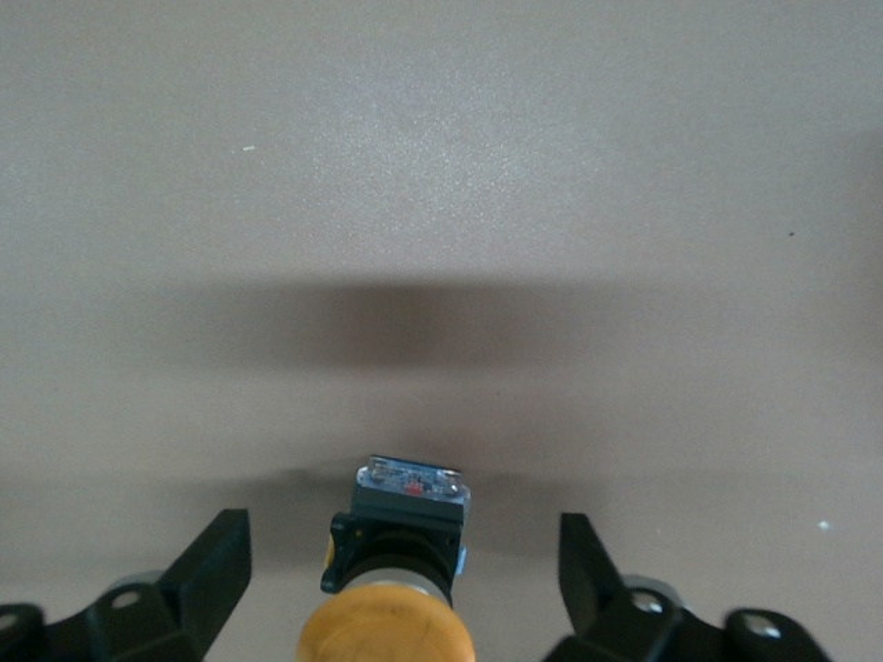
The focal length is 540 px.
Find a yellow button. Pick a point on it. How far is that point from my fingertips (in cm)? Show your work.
Where the fingertips would meet: at (409, 527), depth ≈ 16.4 cm
Yellow button: at (392, 629), depth ≈ 10.8 cm
Forward = object depth - fingertip depth = 10.8 - 16.4 = -5.6 cm
Right of the fingertips ≈ 0.0 cm
Down from the fingertips ≈ 0.1 cm
Straight-line distance = √(forward² + right² + down²) = √((-5.6)² + 0.0² + 0.1²) = 5.6 cm
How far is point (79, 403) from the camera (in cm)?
18.1
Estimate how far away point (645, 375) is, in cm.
18.3
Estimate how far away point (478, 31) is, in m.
0.165
